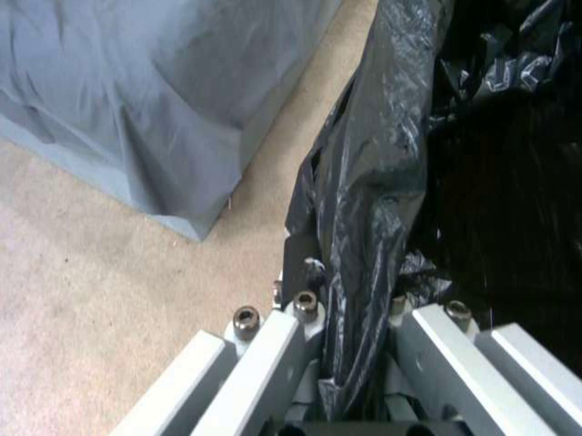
Give the depth of the spot at <93, 41> relative to the camera. (in cm)
37

Could you estimate how far the spot at <240, 206> is from the camera in cm?
60

What's the camera depth reading for the spot at <18, 189> in cm?
76

Taking 17 cm as the threshold, is the spot at <162, 54> beyond it from the camera? Answer yes or no.
Yes

